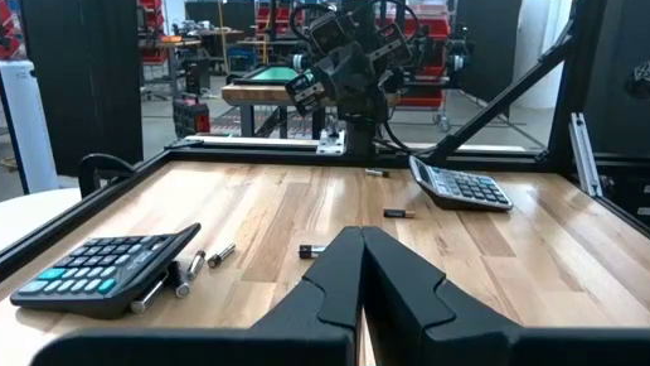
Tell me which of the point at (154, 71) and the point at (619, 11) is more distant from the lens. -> The point at (154, 71)
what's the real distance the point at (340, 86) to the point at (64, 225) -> 0.40 meters
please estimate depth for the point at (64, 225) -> 0.51 meters
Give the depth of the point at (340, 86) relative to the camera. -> 0.56 meters
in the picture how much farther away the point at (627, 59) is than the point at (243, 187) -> 2.07 meters
